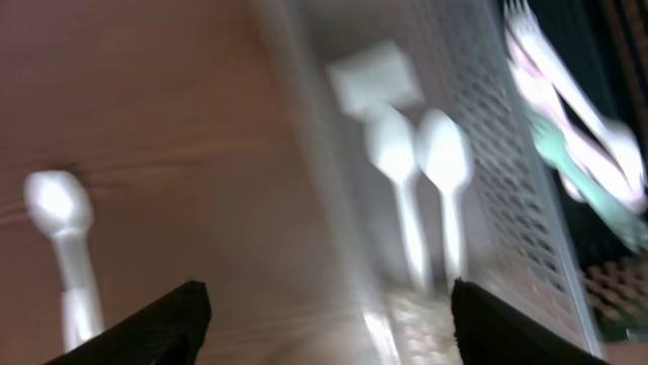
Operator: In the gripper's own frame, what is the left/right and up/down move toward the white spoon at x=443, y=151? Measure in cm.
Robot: Shift 10.2 cm to the right and 2.8 cm down.
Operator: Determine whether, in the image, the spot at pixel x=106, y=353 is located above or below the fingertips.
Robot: The spot at pixel x=106, y=353 appears below the fingertips in the image.
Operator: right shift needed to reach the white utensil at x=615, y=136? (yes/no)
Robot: Yes
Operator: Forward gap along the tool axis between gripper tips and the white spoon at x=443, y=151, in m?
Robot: Roughly 0.196 m.
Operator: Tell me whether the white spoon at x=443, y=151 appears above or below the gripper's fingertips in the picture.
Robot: In the picture, the white spoon at x=443, y=151 is above the gripper's fingertips.
